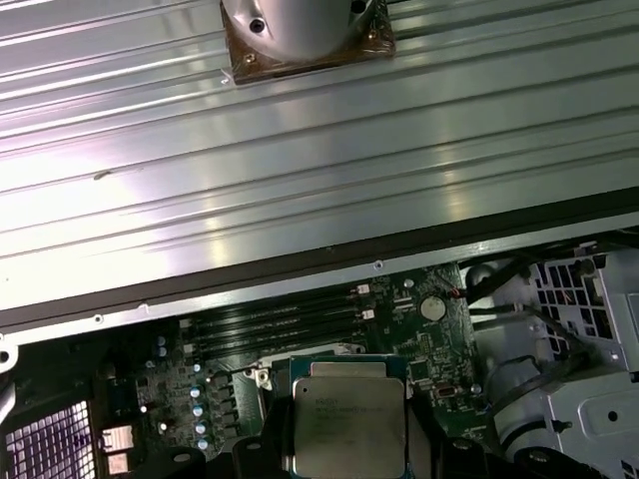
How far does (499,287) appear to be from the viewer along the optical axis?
0.35 meters

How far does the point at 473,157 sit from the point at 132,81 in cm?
34.4

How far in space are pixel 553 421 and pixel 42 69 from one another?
1.771ft

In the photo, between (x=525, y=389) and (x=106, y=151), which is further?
(x=106, y=151)

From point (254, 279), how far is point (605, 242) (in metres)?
0.24

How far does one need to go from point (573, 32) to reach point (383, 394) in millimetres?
408

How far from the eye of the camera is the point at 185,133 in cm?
38.6

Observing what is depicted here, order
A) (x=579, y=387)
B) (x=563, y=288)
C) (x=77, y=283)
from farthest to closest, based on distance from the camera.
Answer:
(x=77, y=283)
(x=563, y=288)
(x=579, y=387)

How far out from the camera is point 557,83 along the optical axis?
0.37 meters

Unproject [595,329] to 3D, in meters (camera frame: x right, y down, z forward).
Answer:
(0.190, 0.058, 0.267)

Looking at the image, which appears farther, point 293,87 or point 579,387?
point 293,87

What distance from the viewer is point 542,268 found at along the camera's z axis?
0.32 m

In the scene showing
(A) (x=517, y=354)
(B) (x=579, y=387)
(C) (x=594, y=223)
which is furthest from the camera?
(A) (x=517, y=354)

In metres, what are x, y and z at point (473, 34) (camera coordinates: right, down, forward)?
(0.151, -0.205, 0.381)

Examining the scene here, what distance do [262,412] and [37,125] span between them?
35.7 centimetres

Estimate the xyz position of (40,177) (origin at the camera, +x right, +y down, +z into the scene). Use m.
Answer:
(-0.275, -0.068, 0.388)

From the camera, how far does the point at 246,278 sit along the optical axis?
18.9cm

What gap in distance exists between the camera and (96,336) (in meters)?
0.28

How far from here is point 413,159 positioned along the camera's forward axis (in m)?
0.37

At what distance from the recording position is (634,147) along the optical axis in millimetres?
366

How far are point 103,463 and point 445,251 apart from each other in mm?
297

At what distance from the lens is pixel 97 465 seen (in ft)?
0.96

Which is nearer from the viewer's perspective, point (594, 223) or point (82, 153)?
point (594, 223)
